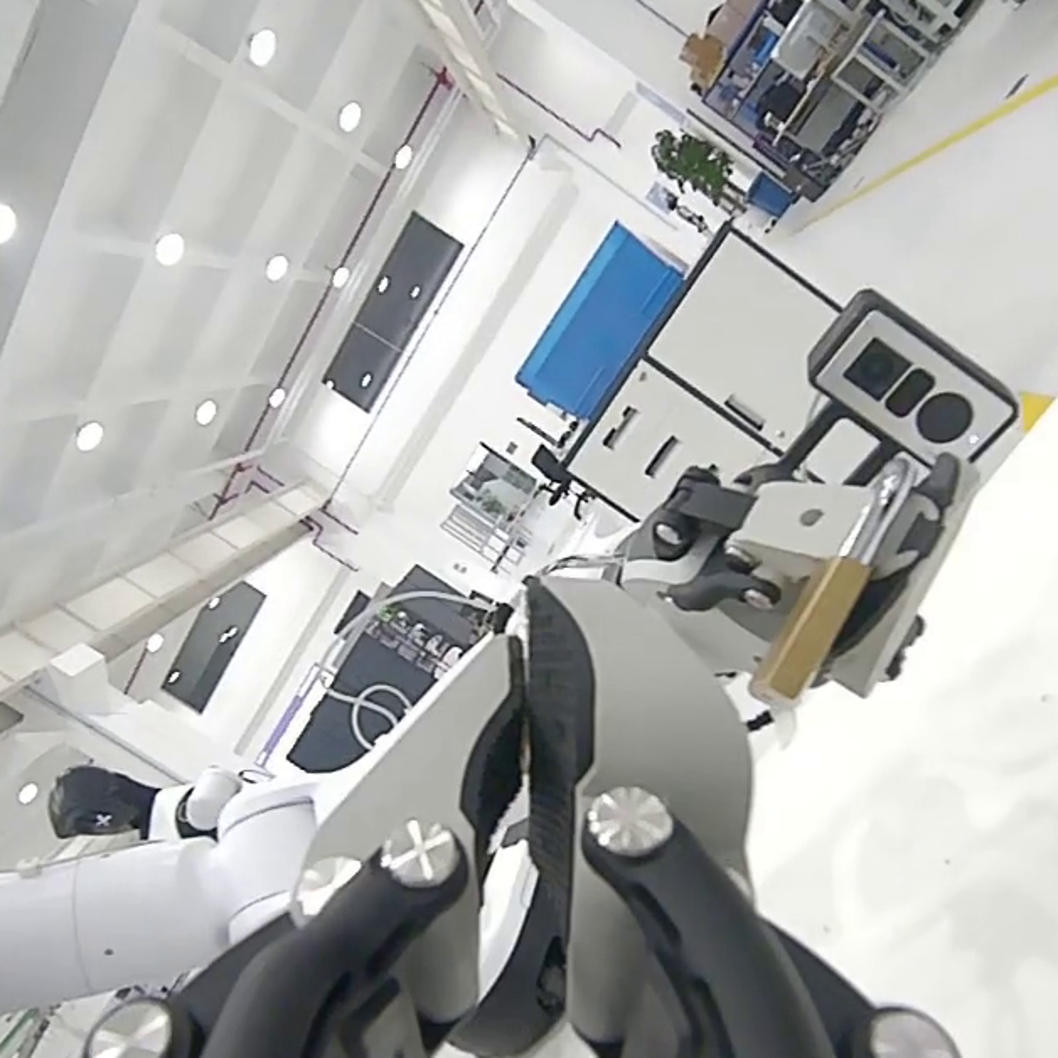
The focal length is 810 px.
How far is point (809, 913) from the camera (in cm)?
47.6
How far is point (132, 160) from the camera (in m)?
4.124
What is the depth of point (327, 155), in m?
5.713
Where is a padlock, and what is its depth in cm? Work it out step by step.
Position in the image: (816, 610)
Edge pixels: (771, 704), (905, 458)
Size in pixels = sqrt((905 - 771)**2 + (704 - 458)**2) = 280 px
Physical size ~ 6.3 cm
Depth = focal length * physical size / size in pixels = 810 * 6.3 / 280 = 18.2 cm
